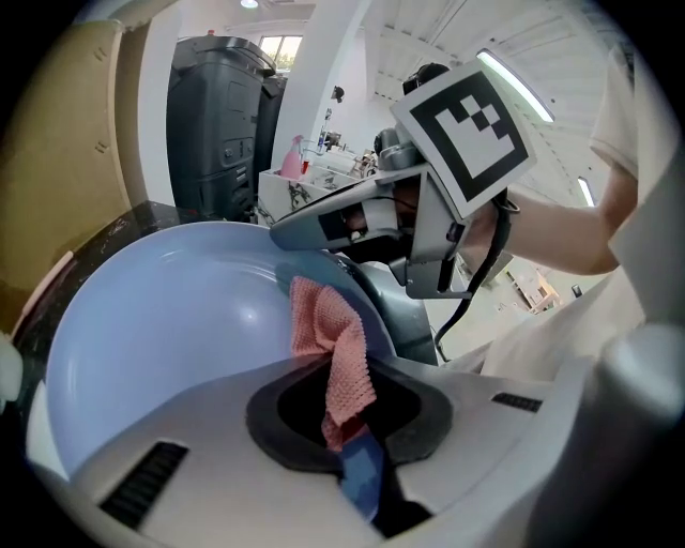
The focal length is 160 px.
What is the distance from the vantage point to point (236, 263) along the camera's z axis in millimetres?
143

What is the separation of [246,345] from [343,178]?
971mm

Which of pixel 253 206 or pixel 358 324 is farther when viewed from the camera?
pixel 253 206

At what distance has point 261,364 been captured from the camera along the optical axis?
100mm

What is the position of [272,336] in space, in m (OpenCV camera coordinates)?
(-0.055, 0.048, 0.116)

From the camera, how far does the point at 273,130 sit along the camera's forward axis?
0.80m

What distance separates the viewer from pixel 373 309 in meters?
0.13

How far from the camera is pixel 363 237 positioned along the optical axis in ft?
0.35

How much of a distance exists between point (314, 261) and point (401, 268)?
3.06 inches

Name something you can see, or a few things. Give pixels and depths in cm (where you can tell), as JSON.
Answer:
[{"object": "plate", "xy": [161, 322]}, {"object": "pink cloth", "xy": [331, 349], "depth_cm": 10.2}]

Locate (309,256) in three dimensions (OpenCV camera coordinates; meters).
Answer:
(-0.031, -0.017, 0.148)

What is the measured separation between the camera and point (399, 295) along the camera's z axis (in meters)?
0.19

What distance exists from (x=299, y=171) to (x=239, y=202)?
1.392 feet

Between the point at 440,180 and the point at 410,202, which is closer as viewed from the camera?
the point at 440,180

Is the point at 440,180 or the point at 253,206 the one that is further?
the point at 253,206

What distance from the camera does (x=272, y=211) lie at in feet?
2.01

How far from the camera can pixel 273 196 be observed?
568 millimetres

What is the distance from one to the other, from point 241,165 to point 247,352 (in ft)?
3.10
